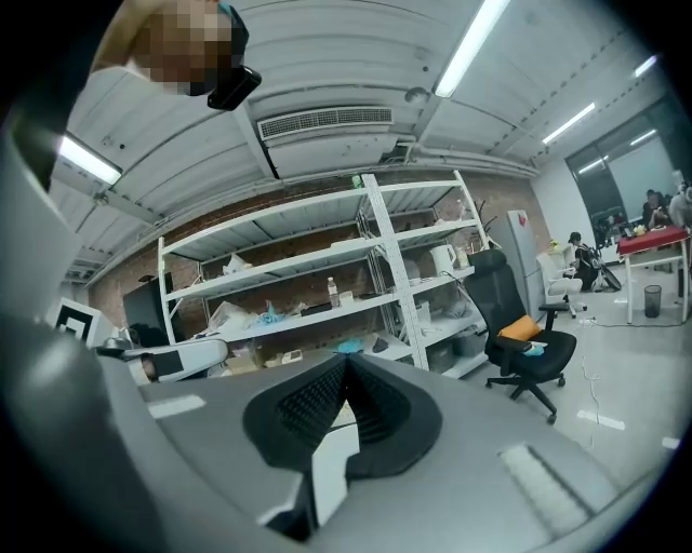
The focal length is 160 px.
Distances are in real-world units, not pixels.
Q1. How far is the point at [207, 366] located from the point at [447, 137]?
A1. ~300.6 cm

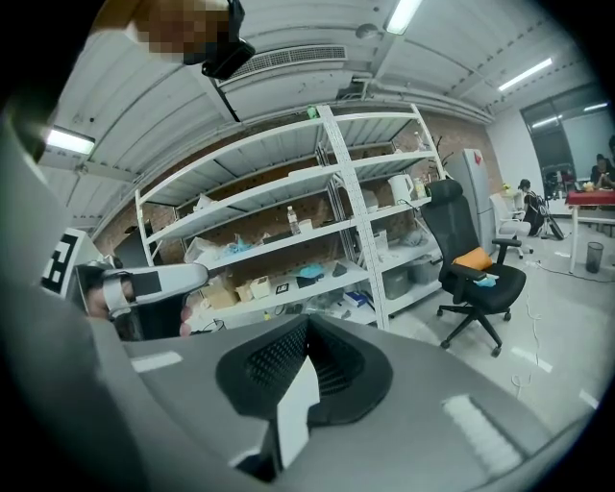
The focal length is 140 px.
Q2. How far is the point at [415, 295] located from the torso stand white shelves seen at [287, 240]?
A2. ~122.9 cm

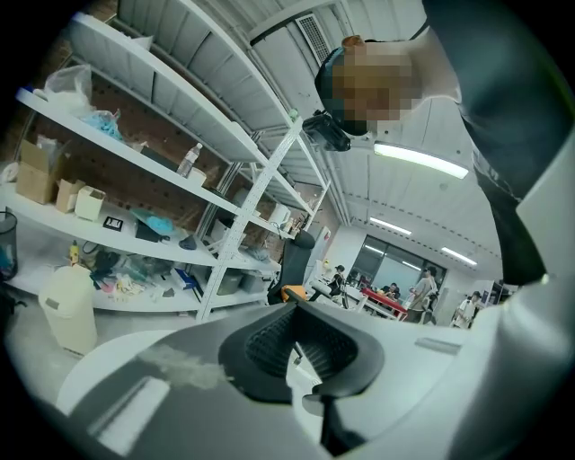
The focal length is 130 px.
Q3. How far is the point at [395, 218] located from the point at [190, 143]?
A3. ~402.3 cm

